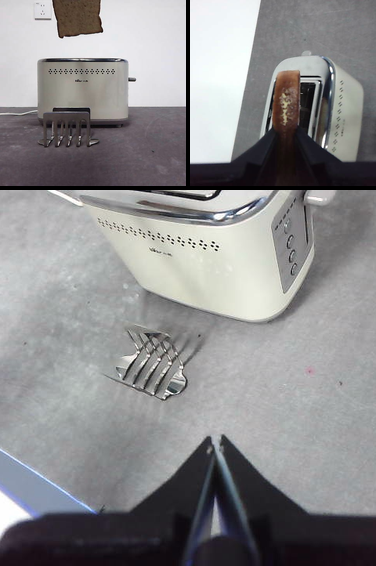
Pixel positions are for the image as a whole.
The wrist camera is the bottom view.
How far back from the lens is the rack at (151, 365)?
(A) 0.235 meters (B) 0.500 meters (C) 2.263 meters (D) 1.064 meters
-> (B)
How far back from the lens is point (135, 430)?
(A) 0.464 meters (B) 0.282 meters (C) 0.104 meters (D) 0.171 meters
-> (A)
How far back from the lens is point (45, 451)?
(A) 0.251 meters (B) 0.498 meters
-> (B)
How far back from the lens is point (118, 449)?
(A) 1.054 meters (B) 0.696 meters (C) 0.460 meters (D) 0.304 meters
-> (C)
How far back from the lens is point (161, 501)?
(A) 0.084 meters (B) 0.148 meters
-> (A)
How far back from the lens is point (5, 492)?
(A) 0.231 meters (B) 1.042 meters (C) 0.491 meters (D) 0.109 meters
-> (C)
